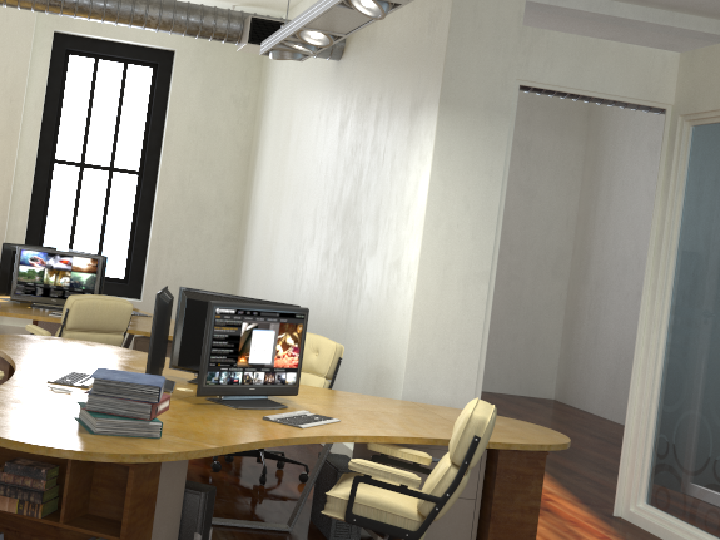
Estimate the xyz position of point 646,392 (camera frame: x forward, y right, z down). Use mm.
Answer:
(8385, 2032, 871)

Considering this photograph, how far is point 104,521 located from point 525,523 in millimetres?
2690

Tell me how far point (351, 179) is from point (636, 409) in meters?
3.05

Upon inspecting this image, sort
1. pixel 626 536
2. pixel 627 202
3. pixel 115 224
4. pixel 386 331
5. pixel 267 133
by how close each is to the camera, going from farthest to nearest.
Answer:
1. pixel 115 224
2. pixel 627 202
3. pixel 267 133
4. pixel 386 331
5. pixel 626 536

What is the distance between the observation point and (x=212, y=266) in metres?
14.5

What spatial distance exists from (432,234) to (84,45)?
777cm

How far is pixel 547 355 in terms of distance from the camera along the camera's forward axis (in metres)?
15.9

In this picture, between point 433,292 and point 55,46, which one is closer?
point 433,292

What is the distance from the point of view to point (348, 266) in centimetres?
955

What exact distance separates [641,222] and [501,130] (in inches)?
264

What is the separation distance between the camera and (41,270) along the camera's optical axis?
10.0 m

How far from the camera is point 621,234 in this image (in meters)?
14.7

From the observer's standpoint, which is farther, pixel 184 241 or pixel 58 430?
pixel 184 241

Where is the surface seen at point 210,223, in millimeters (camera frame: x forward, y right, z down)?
(14425, -1956, -604)

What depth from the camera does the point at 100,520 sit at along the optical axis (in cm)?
467

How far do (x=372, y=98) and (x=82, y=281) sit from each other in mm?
3186

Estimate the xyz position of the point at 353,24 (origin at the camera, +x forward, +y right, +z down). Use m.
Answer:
(6.09, -0.04, -1.35)

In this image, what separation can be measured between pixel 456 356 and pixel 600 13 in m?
4.73

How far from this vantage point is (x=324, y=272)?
10261 mm

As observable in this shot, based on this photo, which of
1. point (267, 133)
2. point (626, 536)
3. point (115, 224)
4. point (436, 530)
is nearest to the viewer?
point (436, 530)

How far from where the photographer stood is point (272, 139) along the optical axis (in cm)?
1329

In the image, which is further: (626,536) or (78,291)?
(78,291)

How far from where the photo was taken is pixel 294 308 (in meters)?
6.33
